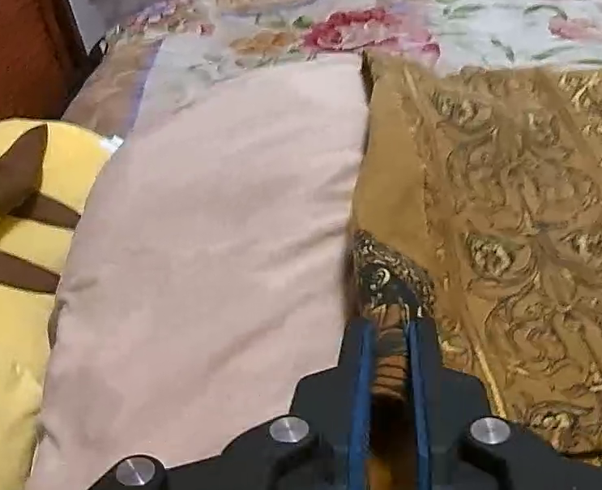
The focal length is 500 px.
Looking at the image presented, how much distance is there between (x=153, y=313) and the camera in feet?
0.557

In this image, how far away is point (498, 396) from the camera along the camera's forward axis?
140 mm

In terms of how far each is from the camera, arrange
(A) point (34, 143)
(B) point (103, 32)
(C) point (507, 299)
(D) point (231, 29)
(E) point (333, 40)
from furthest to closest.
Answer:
(B) point (103, 32), (D) point (231, 29), (E) point (333, 40), (A) point (34, 143), (C) point (507, 299)

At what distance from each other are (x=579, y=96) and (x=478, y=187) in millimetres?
92

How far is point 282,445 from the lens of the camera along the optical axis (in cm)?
8.3

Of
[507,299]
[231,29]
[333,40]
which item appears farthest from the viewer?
[231,29]

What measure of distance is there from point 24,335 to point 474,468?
0.367 metres

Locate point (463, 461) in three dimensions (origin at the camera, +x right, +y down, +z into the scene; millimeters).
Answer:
(27, 38, 79)

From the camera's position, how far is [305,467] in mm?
83

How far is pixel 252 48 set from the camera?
93.6 cm

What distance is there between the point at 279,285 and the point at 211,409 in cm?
4.5

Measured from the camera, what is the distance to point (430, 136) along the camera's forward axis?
19.8cm

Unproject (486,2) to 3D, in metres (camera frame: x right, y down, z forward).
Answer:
(0.390, -0.531, 0.944)

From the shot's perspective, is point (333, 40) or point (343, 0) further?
point (343, 0)

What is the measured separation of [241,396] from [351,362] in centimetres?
4.2

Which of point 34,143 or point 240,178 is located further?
point 34,143

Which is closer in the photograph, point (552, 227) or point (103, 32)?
point (552, 227)

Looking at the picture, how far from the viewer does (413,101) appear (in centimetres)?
20.2

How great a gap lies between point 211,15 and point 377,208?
106.5cm

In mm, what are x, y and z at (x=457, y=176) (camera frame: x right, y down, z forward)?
(63, -27, 193)

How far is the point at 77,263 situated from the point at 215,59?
82.0 cm

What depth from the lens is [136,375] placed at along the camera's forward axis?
0.153m

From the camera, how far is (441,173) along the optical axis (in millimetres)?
190
